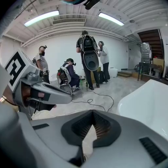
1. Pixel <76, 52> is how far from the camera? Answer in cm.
Pixel <76, 52> sits about 225.2 cm away.
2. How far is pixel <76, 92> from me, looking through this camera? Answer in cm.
I'd estimate 154.8 cm.
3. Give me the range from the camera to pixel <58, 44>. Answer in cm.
Roughly 196.5 cm.
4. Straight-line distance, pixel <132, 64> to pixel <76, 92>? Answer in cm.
About 527.0 cm, straight-line.
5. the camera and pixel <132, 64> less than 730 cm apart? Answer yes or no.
Yes
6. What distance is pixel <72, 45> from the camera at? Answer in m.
2.103 m from the camera.
